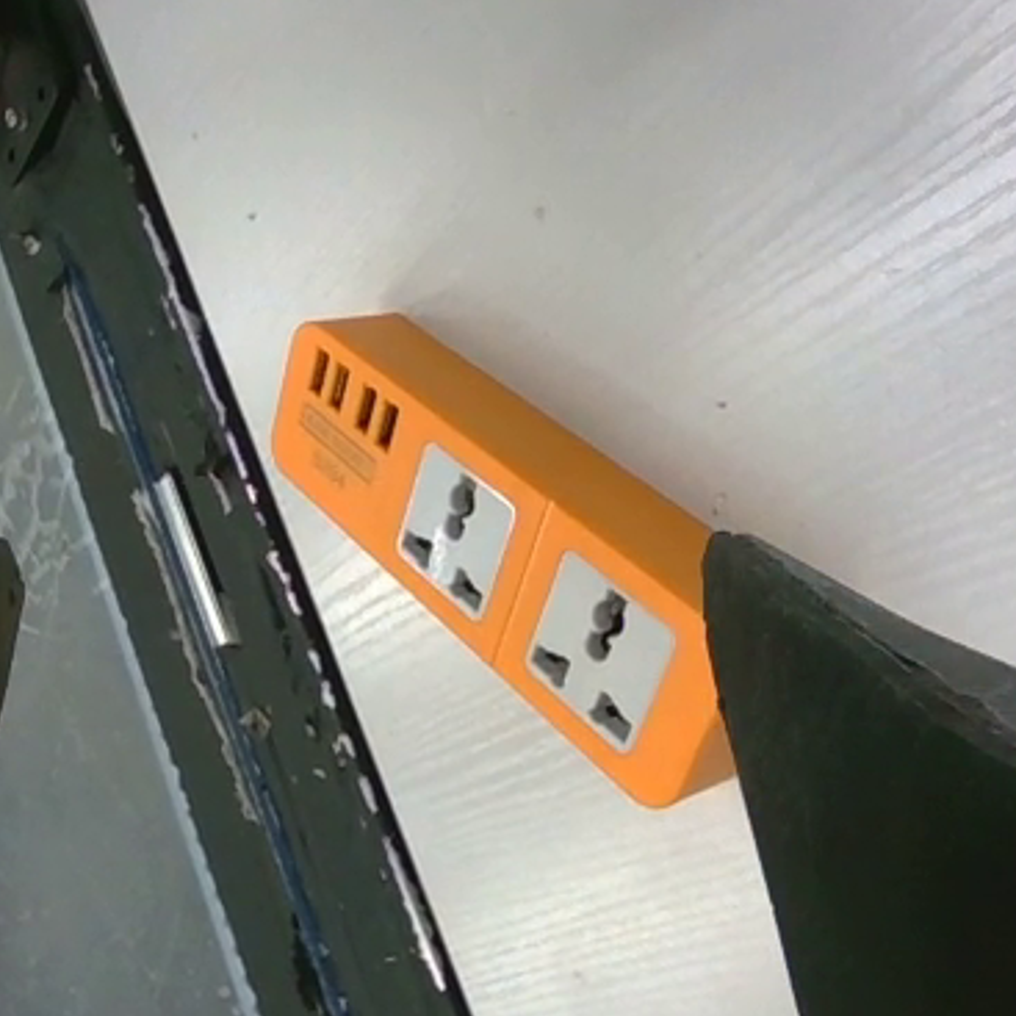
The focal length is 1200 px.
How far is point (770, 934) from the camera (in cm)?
27.0
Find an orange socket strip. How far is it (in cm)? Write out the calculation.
Location: (530, 541)
Endpoints: (447, 625), (603, 456)
Size in pixels = √((603 − 447)² + (625 − 456)²) = 230 px
Physical size ≈ 5.7 cm
Distance = focal length × physical size / size in pixels = 1200 × 5.7 / 230 = 29.7 cm
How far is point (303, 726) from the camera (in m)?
0.406
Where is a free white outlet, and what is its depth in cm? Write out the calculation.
Location: (602, 640)
Endpoints: (544, 608), (654, 696)
Size in pixels = √((654 − 544)² + (696 − 608)²) = 141 px
Physical size ≈ 3.1 cm
Distance = focal length × physical size / size in pixels = 1200 × 3.1 / 141 = 26.4 cm
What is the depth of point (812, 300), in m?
0.247
